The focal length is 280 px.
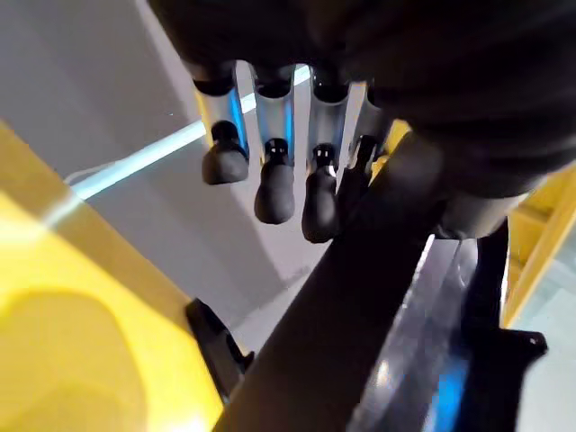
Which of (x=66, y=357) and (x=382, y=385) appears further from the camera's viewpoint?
(x=66, y=357)

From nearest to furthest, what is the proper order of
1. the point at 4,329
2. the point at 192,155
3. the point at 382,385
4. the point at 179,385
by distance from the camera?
the point at 382,385 → the point at 4,329 → the point at 179,385 → the point at 192,155

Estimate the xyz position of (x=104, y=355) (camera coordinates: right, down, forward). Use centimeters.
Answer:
(-18.0, 11.8, 26.9)

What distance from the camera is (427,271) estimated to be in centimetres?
9.3

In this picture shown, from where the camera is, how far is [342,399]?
0.287ft

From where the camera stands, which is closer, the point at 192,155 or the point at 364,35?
the point at 364,35

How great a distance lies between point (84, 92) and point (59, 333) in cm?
59.2

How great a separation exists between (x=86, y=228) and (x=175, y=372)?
0.778ft

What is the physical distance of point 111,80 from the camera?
0.615 meters

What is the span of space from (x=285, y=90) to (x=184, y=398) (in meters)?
0.383

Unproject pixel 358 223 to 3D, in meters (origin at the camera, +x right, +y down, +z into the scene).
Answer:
(0.024, -0.003, 0.107)

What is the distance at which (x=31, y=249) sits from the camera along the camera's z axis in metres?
0.258

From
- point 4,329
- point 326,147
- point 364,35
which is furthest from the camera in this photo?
point 4,329

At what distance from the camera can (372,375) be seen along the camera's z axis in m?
0.077

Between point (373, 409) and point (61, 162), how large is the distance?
2.656 ft

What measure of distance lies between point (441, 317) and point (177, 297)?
52.7cm

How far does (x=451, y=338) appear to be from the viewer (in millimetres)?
166

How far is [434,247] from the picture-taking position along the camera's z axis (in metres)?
0.095

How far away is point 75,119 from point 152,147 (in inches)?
6.29

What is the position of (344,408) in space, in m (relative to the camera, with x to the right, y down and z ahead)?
(0.015, 0.054, 0.086)

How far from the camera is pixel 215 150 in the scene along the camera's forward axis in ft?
0.369

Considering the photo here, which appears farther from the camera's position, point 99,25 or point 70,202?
point 99,25

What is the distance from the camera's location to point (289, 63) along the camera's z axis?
2.66 inches
